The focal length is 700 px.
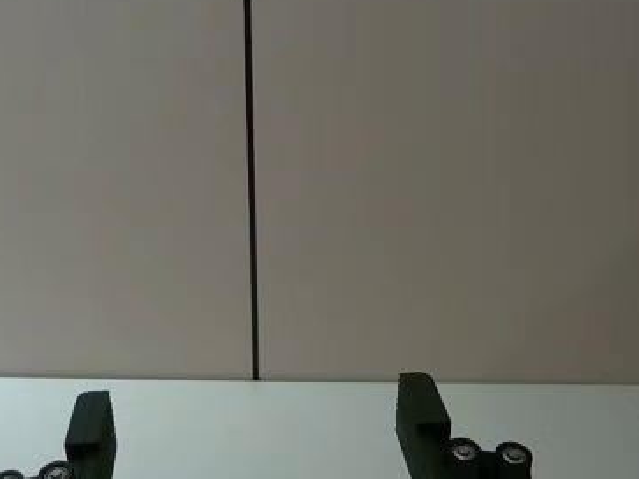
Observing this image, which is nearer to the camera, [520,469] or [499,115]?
[520,469]

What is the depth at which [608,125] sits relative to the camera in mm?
419

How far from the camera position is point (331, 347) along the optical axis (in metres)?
0.49

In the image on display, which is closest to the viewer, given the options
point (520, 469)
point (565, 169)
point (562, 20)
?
point (520, 469)

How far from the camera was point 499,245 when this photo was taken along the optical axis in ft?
1.49

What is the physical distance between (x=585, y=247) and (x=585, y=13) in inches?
5.80

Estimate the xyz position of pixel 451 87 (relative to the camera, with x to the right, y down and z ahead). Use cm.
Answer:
(7.5, -8.8, 40.4)

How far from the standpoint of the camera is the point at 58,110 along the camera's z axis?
39.8 cm

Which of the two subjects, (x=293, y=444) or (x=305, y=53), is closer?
(x=305, y=53)

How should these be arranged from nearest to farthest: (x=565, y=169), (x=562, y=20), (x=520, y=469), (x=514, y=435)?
1. (x=520, y=469)
2. (x=562, y=20)
3. (x=565, y=169)
4. (x=514, y=435)

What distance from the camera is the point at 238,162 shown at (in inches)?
16.55

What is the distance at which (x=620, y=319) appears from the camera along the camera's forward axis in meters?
0.48

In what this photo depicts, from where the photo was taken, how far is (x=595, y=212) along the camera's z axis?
1.463ft

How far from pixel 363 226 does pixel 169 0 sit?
0.18 meters

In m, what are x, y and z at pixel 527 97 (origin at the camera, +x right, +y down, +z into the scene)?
(0.118, -0.082, 0.409)

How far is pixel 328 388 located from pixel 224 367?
74 millimetres

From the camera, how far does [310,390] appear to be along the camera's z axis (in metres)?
0.49

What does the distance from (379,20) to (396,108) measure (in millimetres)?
53

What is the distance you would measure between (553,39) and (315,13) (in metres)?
0.13

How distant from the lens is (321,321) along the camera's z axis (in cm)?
47.7

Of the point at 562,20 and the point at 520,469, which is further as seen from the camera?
the point at 562,20

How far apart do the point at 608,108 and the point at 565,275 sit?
11.2 centimetres

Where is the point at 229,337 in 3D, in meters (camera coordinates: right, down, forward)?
(-0.063, 0.067, 0.480)
